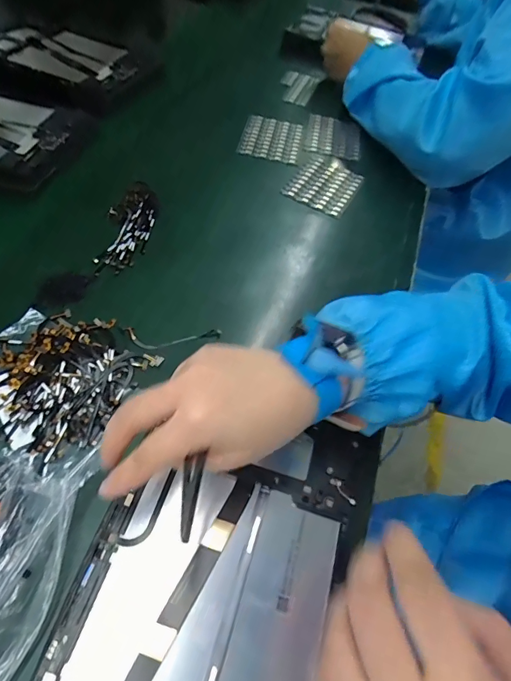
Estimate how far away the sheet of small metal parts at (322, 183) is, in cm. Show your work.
Edges: (298, 169), (350, 202)
Actual span ≈ 7.9 cm
Span in pixels = √((350 − 298)² + (202 − 169)²) = 62 px
Focal length ≈ 410 px
Depth = focal length × actual span ÷ span in pixels = 410 × 7.9 ÷ 62 = 52.2 cm
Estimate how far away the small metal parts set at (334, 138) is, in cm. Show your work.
Edges: (304, 130), (360, 144)
Actual span ≈ 8.3 cm
Span in pixels = √((360 − 304)² + (144 − 130)²) = 58 px
Depth = focal length × actual span ÷ span in pixels = 410 × 8.3 ÷ 58 = 58.7 cm
